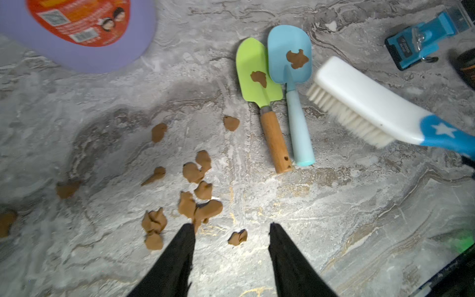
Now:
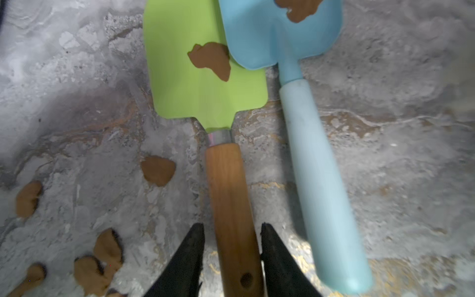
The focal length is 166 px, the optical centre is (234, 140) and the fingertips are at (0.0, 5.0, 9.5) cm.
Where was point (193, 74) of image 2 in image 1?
[252, 83]
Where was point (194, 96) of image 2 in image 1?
[253, 92]
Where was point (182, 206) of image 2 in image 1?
[241, 141]
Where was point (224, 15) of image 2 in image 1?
[267, 61]
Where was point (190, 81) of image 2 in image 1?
[251, 85]
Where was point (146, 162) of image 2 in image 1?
[226, 119]
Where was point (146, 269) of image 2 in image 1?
[222, 171]
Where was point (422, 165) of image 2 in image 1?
[339, 131]
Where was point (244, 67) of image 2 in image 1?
[274, 82]
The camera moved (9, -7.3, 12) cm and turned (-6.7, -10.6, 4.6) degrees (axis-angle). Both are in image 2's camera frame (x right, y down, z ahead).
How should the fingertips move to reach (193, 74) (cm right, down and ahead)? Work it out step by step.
In image 1: (252, 83)
Lens distortion: small
Without the rotation = (252, 83) rotated by (6.7, 10.6, -4.6) degrees = (280, 55)
Parallax in x = 280 − 193 = 87 px
Pixels from centre = 280 − 234 = 46 px
Depth = (focal length × move right − pixels from centre × move ahead) / parallax = (166 × 9 − 46 × 12) / 87 = (1494 − 552) / 87 = 942 / 87 = 10.8 cm
Right of the camera ≈ -2.7 cm
Down from the camera ≈ -4.0 cm
From the fingertips = (right, down, depth) − fingertips = (-2.7, -4.0, 10.8) − (0.0, 5.0, 9.5) = (-2.7, -9.0, 1.3) cm
If I closed now, would that point be between the fingertips? no
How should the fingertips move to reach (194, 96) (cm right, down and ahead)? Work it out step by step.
In image 1: (253, 92)
Lens distortion: small
Without the rotation = (253, 92) rotated by (6.7, 10.6, -4.6) degrees = (282, 65)
Parallax in x = 282 − 194 = 88 px
Pixels from centre = 282 − 234 = 48 px
Depth = (focal length × move right − pixels from centre × move ahead) / parallax = (166 × 9 − 48 × 12) / 88 = (1494 − 576) / 88 = 918 / 88 = 10.4 cm
Right of the camera ≈ -2.5 cm
Down from the camera ≈ -2.6 cm
From the fingertips = (right, down, depth) − fingertips = (-2.5, -2.6, 10.4) − (0.0, 5.0, 9.5) = (-2.5, -7.6, 0.9) cm
If I closed now, would that point be between the fingertips? no
